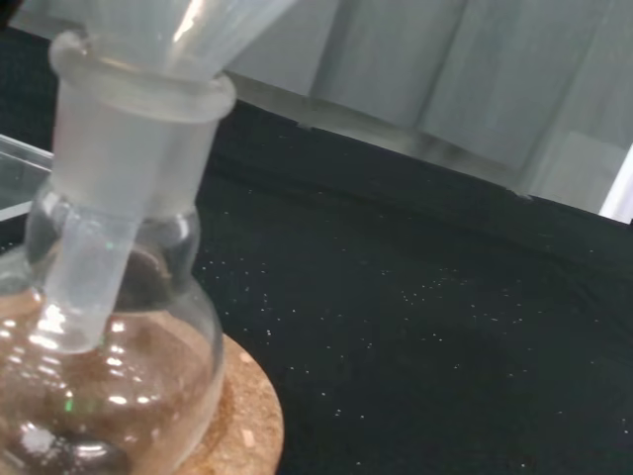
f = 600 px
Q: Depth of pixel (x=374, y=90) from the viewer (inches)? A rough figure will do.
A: About 44 inches.
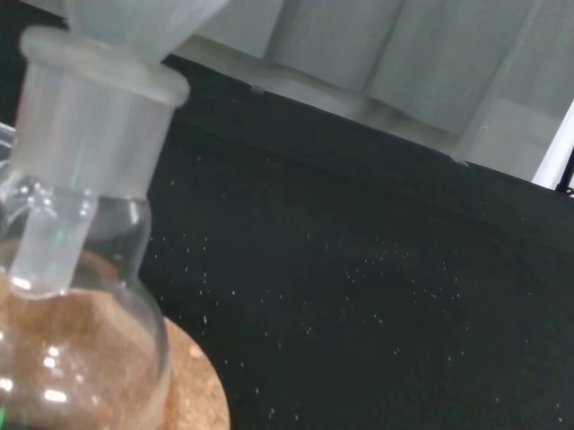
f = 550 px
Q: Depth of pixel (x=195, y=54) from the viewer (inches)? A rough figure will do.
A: About 42 inches.
